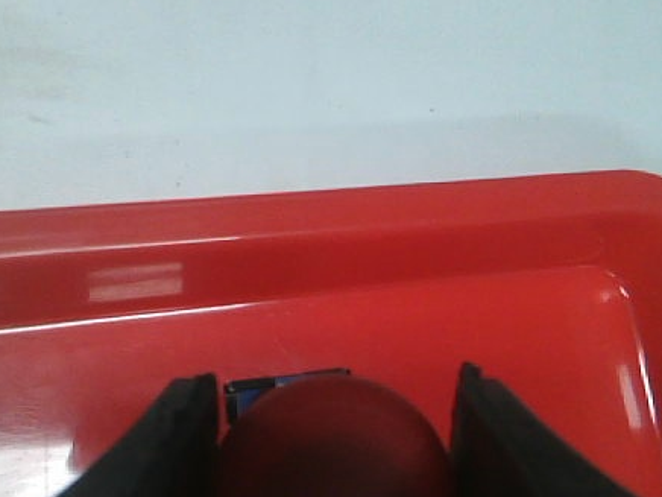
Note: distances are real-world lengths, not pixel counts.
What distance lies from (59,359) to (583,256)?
0.553 ft

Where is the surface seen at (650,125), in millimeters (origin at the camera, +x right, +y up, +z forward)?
(117, 45, 274)

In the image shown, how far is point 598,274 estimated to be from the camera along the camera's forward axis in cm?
25.5

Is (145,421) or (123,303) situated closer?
(145,421)

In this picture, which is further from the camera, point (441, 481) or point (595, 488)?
point (441, 481)

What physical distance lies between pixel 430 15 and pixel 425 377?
12.9 cm

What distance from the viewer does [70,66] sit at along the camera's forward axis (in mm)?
237

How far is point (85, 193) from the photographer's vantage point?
22.7 centimetres

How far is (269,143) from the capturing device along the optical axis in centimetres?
24.4

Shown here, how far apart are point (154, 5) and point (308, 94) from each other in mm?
58

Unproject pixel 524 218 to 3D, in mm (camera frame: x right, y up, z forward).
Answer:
(59, 9, 225)

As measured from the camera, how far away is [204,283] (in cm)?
21.4

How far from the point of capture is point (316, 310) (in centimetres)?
23.2

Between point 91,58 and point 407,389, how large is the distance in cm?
14.5

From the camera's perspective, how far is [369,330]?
23.5 cm

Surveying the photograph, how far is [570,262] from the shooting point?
252mm

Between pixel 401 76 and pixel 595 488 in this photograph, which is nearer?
pixel 595 488

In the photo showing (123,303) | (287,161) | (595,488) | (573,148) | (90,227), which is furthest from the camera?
(573,148)

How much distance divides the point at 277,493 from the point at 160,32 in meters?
0.181

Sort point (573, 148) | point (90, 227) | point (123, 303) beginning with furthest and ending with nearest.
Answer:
point (573, 148)
point (123, 303)
point (90, 227)

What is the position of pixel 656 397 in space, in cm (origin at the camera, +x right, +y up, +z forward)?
(10.8, -4.9, 24.8)

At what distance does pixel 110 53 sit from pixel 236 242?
0.277 feet

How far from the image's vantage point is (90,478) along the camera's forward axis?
0.288 ft
